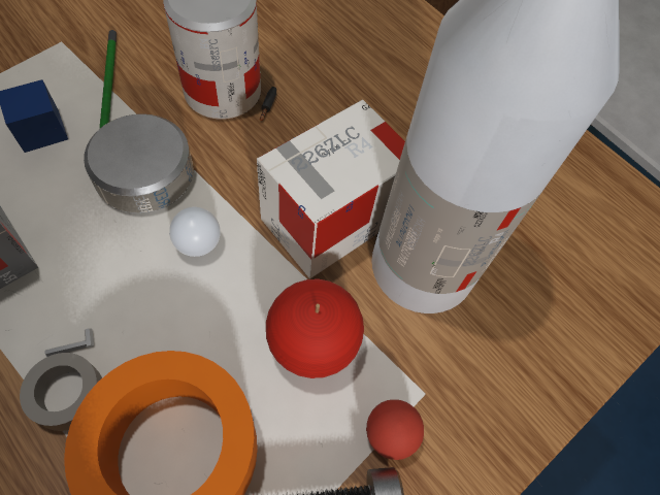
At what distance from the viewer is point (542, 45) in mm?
233

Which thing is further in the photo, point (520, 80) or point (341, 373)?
point (341, 373)

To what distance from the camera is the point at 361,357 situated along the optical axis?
1.420 feet

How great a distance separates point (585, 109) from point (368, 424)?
24.2cm

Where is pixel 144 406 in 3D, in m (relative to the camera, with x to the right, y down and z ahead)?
(-0.132, 0.113, 0.400)

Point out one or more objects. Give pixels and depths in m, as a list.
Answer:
- pen (108, 78): 0.537 m
- plug (268, 102): 0.536 m

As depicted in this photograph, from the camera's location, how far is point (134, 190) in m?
0.449

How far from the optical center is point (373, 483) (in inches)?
14.07

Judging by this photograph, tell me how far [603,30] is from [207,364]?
0.293 metres

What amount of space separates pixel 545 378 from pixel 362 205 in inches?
7.70

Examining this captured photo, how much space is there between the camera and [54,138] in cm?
50.1

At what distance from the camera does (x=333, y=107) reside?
550 millimetres

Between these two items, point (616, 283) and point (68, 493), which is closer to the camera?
point (68, 493)

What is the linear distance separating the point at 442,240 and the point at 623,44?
113.5 centimetres

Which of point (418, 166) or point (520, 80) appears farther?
point (418, 166)

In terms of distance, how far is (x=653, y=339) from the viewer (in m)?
0.457

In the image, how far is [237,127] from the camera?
0.530 metres

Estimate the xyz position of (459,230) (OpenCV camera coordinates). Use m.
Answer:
(0.078, -0.010, 0.338)
